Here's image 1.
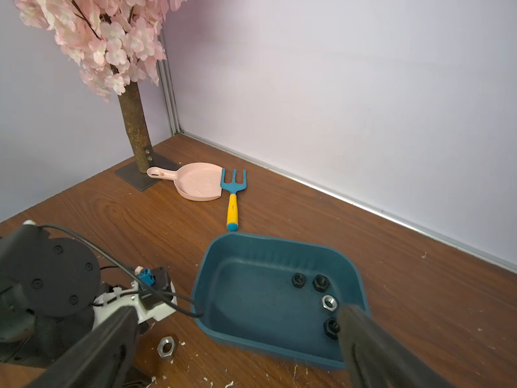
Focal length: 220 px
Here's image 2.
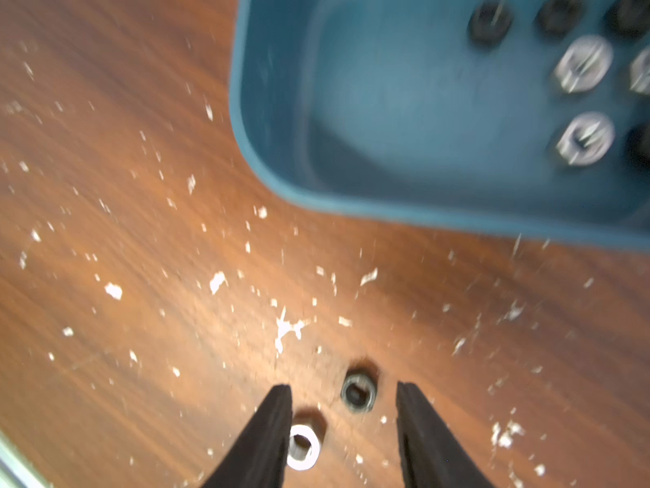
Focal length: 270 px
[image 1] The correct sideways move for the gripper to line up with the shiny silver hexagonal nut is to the left.
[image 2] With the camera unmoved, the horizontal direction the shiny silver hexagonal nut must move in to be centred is left.
